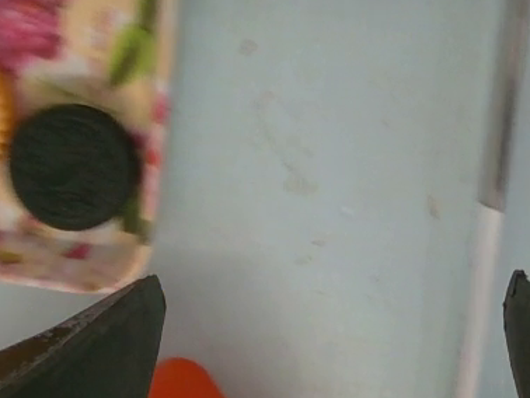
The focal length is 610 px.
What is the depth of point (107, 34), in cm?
21.0
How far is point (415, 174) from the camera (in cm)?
22.4
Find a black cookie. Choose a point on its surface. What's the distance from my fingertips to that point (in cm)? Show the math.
Where the fingertips would meet: pixel (332, 291), depth ~ 14.9 cm
Black cookie: pixel (72, 153), depth ~ 21.0 cm
Forward = object depth - fingertip depth = 21.0 - 14.9 = 6.1 cm
Right of the fingertips ~ -9.1 cm
Down from the fingertips ~ -4.1 cm
Total distance = sqrt(forward**2 + right**2 + down**2) = sqrt(6.1**2 + (-9.1)**2 + (-4.1)**2) = 11.7 cm
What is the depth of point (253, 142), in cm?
22.2
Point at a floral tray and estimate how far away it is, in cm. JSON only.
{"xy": [75, 25], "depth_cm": 20.9}
